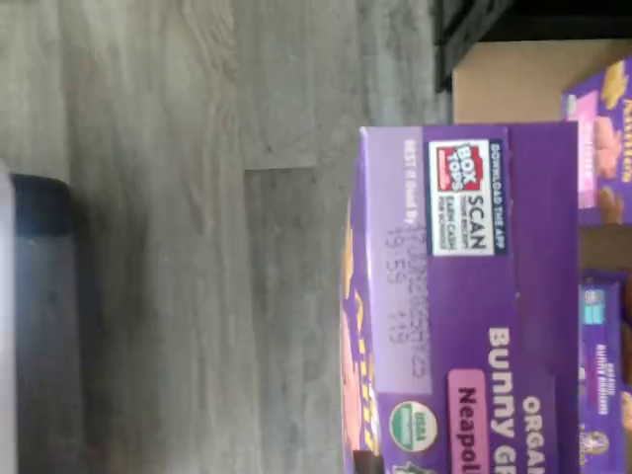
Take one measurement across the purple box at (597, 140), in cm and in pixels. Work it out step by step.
Physical span: about 13.4 cm
Opposite edges: (597, 74), (597, 224)
Span in the image = 224 - 74 = 150 px
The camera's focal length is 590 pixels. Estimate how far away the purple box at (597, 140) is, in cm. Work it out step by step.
Depth = focal length * physical span / span in the image = 590 * 13.4 / 150 = 52.7 cm
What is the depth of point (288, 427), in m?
0.687
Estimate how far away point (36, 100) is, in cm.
67.7
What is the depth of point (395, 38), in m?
0.692
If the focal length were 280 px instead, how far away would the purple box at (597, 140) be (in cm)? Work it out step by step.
Depth = focal length * physical span / span in the image = 280 * 13.4 / 150 = 25.0 cm
